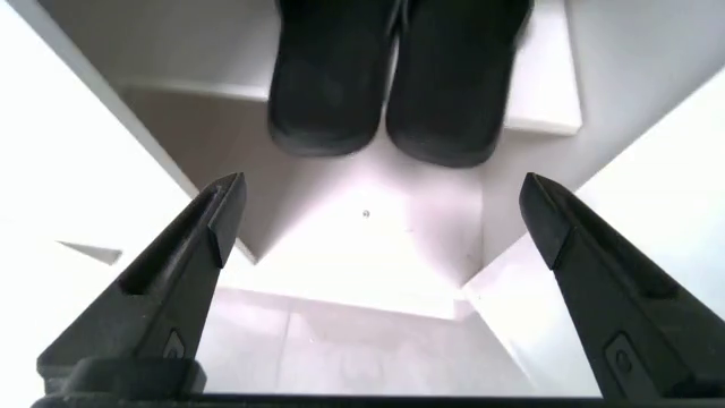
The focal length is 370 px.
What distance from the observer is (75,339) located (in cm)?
6.5

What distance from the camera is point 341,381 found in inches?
17.33

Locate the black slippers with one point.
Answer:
(442, 91)

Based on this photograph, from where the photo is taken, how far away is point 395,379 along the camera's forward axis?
44.1cm

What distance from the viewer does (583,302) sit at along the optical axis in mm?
93

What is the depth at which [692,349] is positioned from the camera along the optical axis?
0.066 m

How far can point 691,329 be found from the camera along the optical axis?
0.227 ft

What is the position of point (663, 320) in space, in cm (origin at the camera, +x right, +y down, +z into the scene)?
(5.8, 2.3, 7.1)

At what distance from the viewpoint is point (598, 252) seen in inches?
3.46

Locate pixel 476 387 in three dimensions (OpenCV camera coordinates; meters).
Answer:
(0.138, 0.222, 0.444)

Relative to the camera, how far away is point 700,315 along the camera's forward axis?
72 mm
